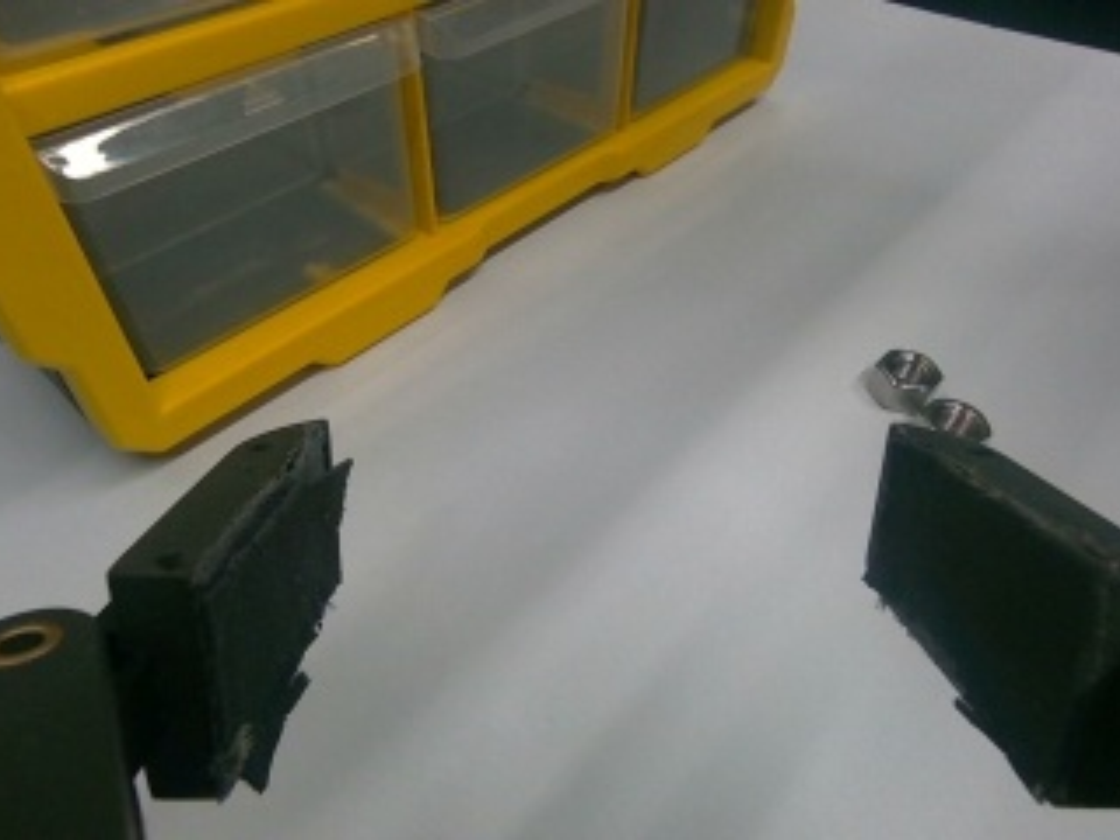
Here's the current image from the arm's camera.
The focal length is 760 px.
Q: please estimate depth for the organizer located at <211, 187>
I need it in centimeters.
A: 22.1 cm
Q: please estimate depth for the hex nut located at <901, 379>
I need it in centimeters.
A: 26.7 cm
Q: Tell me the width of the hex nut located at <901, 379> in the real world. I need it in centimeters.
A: 2.3 cm
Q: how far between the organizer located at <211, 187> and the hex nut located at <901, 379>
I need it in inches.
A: 9.2 in
